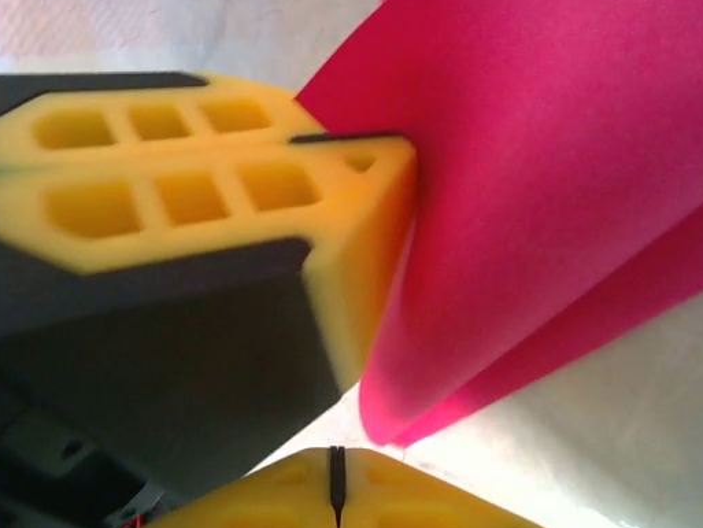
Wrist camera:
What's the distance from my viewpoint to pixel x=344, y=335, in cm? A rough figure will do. 7 cm.
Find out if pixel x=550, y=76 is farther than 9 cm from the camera No.
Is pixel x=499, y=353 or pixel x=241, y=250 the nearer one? Pixel x=241, y=250.
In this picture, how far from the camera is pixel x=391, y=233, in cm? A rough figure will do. 8 cm.
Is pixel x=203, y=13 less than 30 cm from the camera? Yes.
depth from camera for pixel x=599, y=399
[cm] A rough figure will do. 9 cm.
